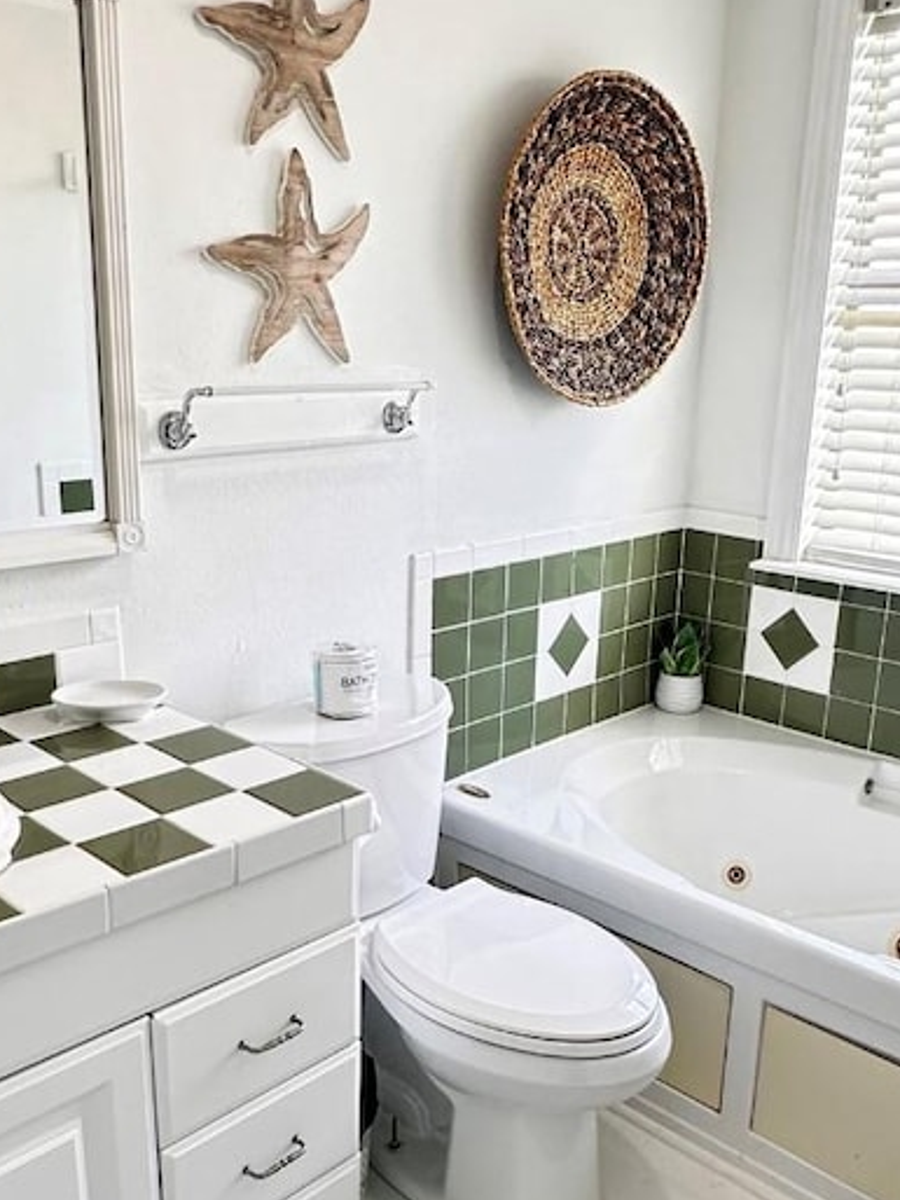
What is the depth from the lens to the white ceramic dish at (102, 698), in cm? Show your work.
Edge pixels: (51, 701), (165, 701)
Physical size across the line of sight: about 16.0 cm
Size in pixels = 165 - 51 = 114 px
Focal length: about 1180 px
Distance = focal length * physical size / size in pixels = 1180 * 16.0 / 114 = 165.6 cm
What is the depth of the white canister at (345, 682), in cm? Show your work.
Edge pixels: (345, 642), (345, 722)
Physical size across the line of sight: about 12.9 cm
Size in pixels = 722 - 642 = 80 px
Distance = focal length * physical size / size in pixels = 1180 * 12.9 / 80 = 190.3 cm
